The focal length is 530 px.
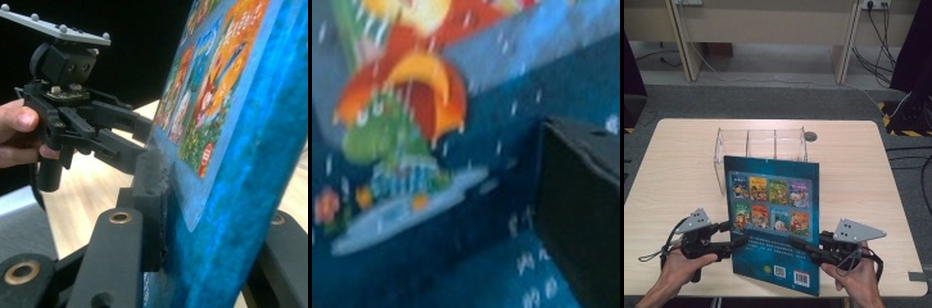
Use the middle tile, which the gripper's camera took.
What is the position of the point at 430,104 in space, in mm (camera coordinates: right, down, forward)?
(-7, -9, 100)

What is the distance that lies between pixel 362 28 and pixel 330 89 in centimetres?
1.3

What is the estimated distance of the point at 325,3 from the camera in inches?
3.20

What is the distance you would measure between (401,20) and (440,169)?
0.030 meters

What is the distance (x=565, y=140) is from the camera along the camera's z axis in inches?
3.44

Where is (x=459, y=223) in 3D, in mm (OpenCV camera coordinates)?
(-2, 14, 111)

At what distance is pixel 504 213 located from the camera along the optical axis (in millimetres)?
113

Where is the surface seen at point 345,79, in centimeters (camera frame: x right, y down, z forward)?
(-1.9, -1.2, 8.3)

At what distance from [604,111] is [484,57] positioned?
0.118 feet

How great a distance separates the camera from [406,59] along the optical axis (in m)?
0.091

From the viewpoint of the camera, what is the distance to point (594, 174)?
8.0 centimetres

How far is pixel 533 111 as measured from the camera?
11.1cm

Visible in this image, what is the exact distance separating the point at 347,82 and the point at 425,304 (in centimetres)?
5.3

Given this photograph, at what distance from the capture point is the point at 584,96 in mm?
122

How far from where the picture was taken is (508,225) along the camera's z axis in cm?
11.6

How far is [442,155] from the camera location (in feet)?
0.343
